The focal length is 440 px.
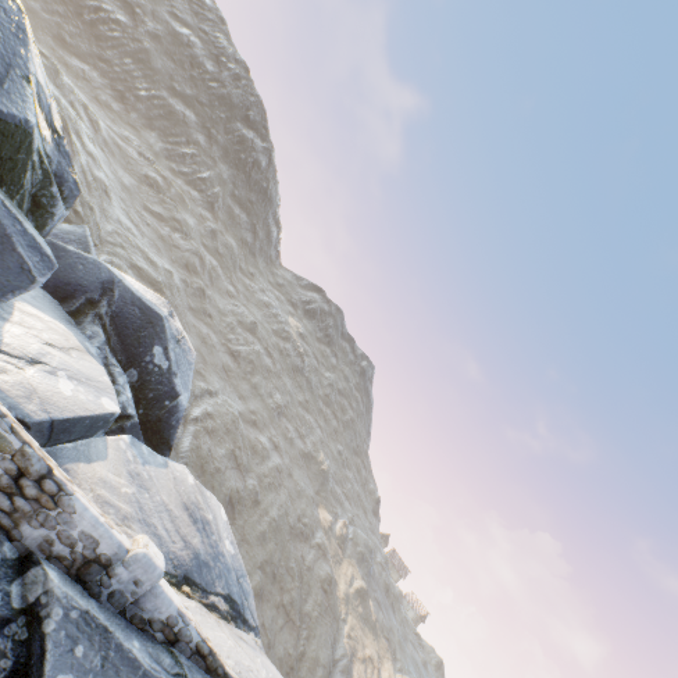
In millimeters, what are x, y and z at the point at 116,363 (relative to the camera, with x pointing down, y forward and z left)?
(814, 14408, 7114)

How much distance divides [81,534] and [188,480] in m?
7.59

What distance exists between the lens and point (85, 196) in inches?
1237

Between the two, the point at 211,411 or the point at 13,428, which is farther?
the point at 211,411

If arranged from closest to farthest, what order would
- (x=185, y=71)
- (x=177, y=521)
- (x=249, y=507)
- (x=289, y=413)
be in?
1. (x=177, y=521)
2. (x=249, y=507)
3. (x=289, y=413)
4. (x=185, y=71)

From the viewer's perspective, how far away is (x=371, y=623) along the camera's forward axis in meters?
54.4

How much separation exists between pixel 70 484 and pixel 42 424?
7.64ft

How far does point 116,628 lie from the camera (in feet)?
22.9

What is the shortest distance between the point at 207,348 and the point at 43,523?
4257 centimetres

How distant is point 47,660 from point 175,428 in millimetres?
10333

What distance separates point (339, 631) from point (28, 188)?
163 ft

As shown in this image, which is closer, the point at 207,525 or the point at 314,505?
the point at 207,525

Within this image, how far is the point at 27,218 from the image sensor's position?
11.8 metres

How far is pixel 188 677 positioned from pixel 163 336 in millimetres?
11351

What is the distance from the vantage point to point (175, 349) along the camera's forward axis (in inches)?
672

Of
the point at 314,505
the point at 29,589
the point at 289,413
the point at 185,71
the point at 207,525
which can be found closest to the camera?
the point at 29,589

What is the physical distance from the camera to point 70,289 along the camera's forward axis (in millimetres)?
15153

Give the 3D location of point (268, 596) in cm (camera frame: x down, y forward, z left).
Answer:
(2078, 3513, 566)

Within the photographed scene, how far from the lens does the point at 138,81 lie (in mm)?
66866

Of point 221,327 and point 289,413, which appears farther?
point 289,413

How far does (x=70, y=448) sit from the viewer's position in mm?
9591

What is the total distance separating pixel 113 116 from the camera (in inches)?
2373

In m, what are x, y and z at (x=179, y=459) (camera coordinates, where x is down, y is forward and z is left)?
(8.46, 31.10, 11.11)
